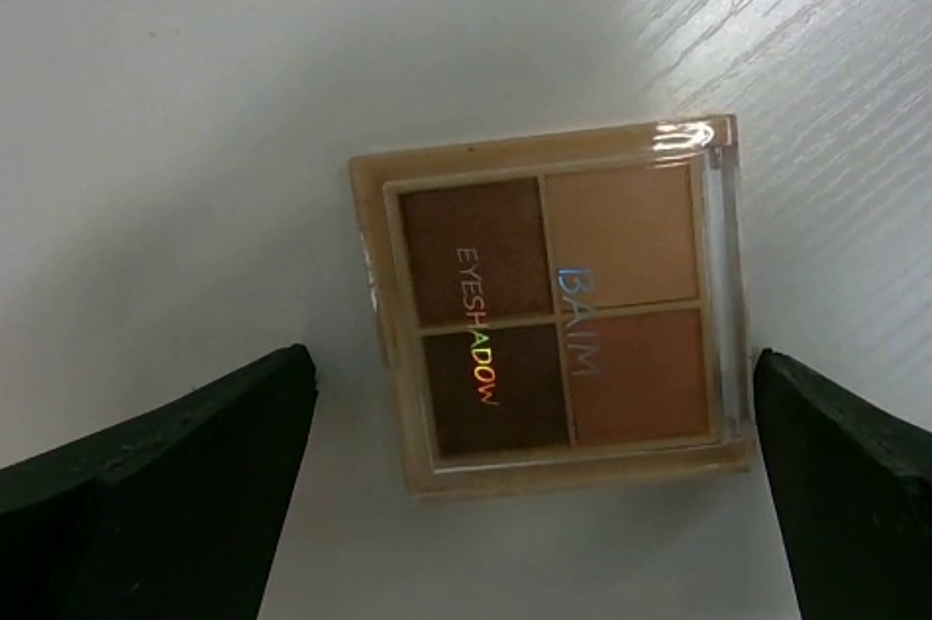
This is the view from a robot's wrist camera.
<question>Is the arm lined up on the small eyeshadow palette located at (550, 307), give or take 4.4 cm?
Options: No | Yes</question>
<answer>Yes</answer>
